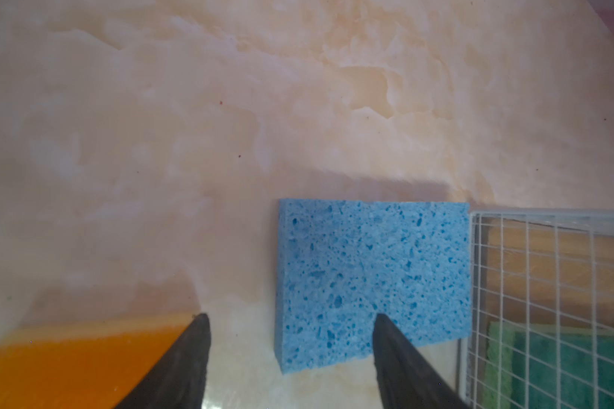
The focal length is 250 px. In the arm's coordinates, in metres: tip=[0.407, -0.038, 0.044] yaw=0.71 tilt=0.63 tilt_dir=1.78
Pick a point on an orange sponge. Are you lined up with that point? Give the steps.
Orange sponge: at (66, 366)
Spot straight below the gripper: (263, 296)
Error right in the image: about -0.075 m
Error up in the image: about -0.008 m
Image right, in the arm's axes = (cos(yaw), sin(yaw)) = (cos(0.71), sin(0.71)) = (0.758, 0.652)
Image up, in the arm's axes = (-sin(yaw), cos(yaw)) = (-0.652, 0.758)
Move = error right * image right + error up * image up = -0.075 * (0.758, 0.652) + (-0.008) * (-0.652, 0.758) = (-0.052, -0.055) m
Goal = tip + move = (0.407, -0.038) + (-0.052, -0.055) = (0.355, -0.093) m
Distance to move = sqrt((-0.052)^2 + (-0.055)^2) = 0.076 m
Lined up (within 0.02 m)? 0.076 >= 0.02, so no
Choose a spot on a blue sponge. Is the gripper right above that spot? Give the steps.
Blue sponge: at (369, 258)
Spot straight below the gripper: (263, 296)
Error right in the image: about 0.053 m
Error up in the image: about 0.017 m
Image right, in the arm's axes = (cos(yaw), sin(yaw)) = (cos(0.71), sin(0.71)) = (0.758, 0.652)
Image up, in the arm's axes = (-sin(yaw), cos(yaw)) = (-0.652, 0.758)
Move = error right * image right + error up * image up = 0.053 * (0.758, 0.652) + 0.017 * (-0.652, 0.758) = (0.029, 0.047) m
Goal = tip + move = (0.407, -0.038) + (0.029, 0.047) = (0.436, 0.009) m
Distance to move = sqrt(0.029^2 + 0.047^2) = 0.055 m
Lined up (within 0.02 m)? 0.055 >= 0.02, so no
